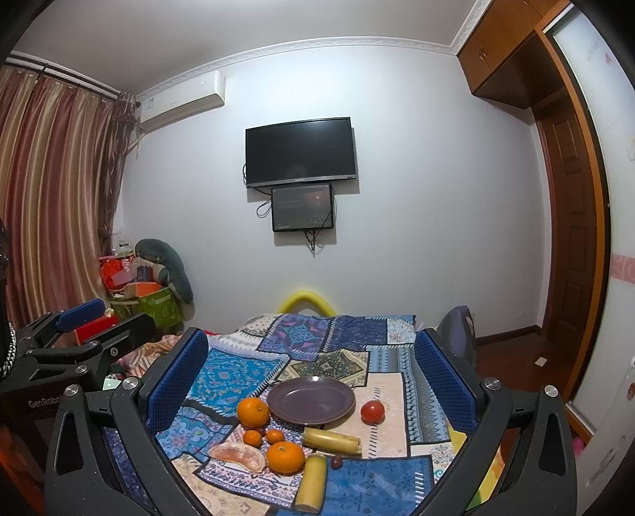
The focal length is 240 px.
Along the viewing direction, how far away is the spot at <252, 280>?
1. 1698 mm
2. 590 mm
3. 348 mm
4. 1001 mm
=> 1. 1698 mm
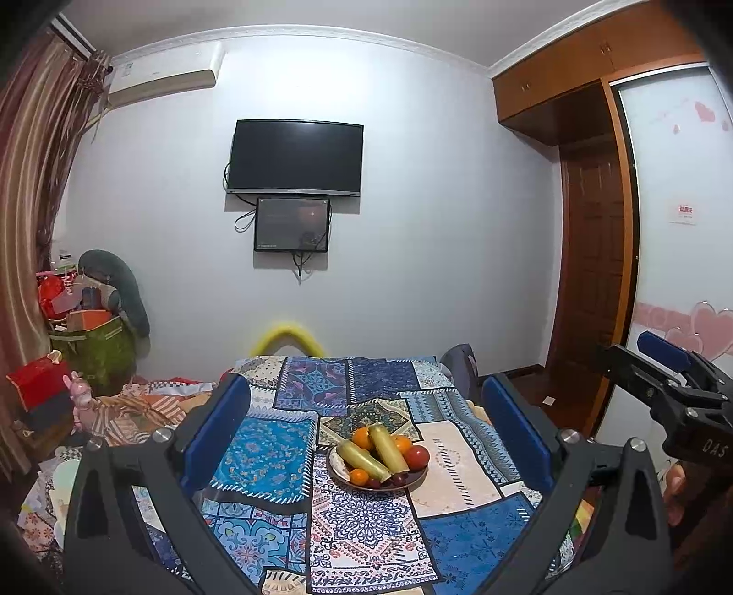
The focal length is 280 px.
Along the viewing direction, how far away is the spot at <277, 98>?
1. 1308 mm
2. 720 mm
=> 1. 1308 mm
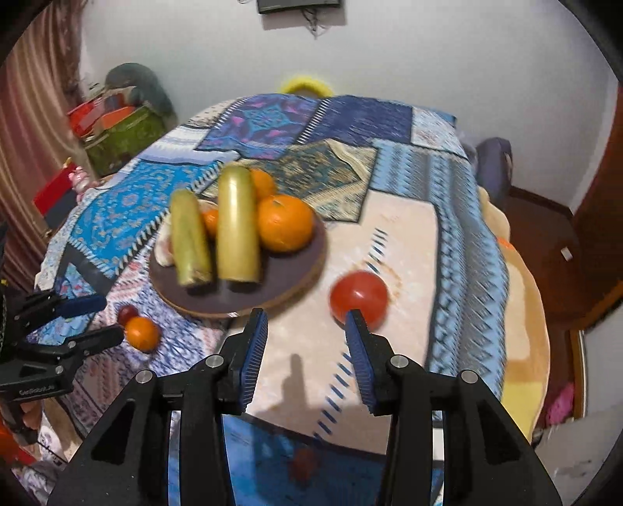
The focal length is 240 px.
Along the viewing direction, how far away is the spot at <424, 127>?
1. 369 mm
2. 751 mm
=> 1. 369 mm
